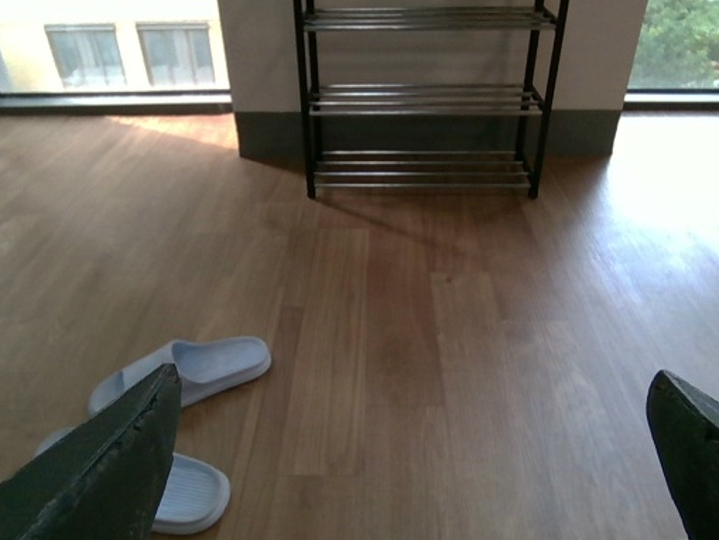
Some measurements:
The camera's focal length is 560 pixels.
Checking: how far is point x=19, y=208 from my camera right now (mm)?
1235 mm.
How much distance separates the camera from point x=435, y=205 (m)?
1.213 m.
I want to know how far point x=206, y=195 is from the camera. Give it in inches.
50.0 in.
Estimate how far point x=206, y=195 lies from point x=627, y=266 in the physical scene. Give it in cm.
88.7 cm.
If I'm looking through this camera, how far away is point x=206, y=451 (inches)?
28.0 in.
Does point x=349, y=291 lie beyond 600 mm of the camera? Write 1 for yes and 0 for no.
1
